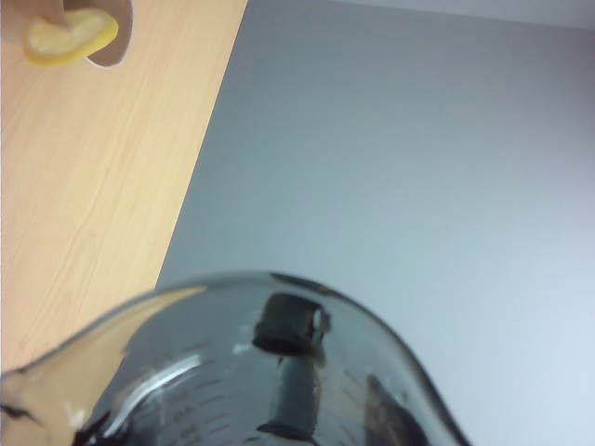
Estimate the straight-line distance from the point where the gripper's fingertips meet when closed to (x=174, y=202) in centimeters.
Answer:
58.4

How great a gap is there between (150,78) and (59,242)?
0.748 feet

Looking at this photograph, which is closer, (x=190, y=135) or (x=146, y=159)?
(x=146, y=159)

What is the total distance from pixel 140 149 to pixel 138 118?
0.039m

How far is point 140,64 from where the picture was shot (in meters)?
0.493

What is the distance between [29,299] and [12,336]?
0.110 feet

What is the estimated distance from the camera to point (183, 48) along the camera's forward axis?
590 mm

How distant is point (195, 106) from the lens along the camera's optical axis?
2.172ft

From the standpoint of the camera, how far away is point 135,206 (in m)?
0.535

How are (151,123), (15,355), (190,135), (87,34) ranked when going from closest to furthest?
1. (87,34)
2. (15,355)
3. (151,123)
4. (190,135)

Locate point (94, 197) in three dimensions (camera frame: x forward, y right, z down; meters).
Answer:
(0.450, -0.221, -0.026)

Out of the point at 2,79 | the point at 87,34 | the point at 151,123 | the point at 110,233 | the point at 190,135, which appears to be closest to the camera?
the point at 87,34

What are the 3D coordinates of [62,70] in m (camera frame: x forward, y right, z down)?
(0.374, -0.212, -0.134)

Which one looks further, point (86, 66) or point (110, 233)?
point (110, 233)

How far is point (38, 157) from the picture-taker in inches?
14.30

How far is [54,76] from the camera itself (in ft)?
1.199

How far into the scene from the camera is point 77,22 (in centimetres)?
24.4

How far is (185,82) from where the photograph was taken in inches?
24.16

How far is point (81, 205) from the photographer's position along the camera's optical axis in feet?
1.416

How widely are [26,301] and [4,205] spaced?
3.72 inches

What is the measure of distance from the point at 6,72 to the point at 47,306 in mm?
215

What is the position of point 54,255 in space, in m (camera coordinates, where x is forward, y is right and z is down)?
(0.405, -0.237, 0.033)

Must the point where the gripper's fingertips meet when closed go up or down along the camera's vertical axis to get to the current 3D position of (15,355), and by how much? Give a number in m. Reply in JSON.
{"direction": "down", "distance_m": 0.082}

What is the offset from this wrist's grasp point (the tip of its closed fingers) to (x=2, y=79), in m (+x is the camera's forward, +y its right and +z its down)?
(0.218, -0.215, -0.143)

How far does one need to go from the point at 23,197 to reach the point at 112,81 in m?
0.159

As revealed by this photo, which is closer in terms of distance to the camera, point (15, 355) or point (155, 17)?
point (15, 355)
